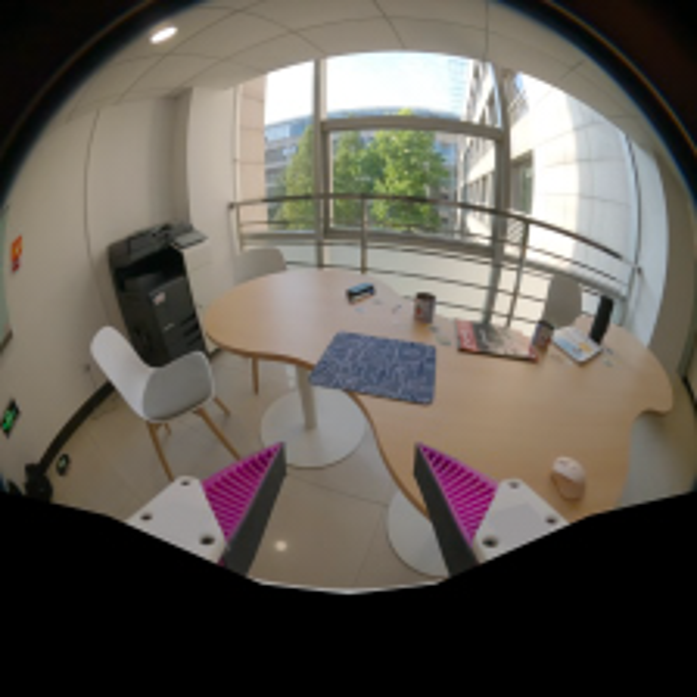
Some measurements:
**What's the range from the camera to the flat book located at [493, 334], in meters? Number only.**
0.829

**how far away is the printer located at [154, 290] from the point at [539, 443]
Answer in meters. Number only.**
1.940

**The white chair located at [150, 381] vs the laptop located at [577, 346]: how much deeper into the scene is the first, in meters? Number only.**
0.329

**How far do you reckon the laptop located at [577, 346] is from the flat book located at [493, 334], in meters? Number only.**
0.388

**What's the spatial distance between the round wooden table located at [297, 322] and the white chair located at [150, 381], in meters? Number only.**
0.865

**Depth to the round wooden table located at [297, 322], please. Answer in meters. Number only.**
0.914

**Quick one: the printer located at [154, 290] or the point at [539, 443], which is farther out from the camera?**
printer located at [154, 290]

